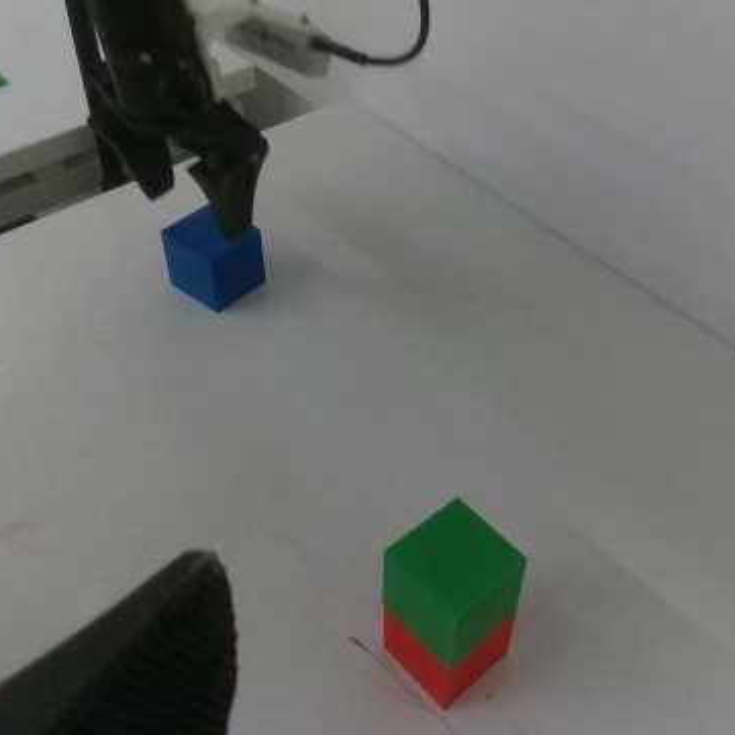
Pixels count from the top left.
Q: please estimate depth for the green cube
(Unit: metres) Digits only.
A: 0.426
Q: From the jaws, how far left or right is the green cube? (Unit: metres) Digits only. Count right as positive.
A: -0.013
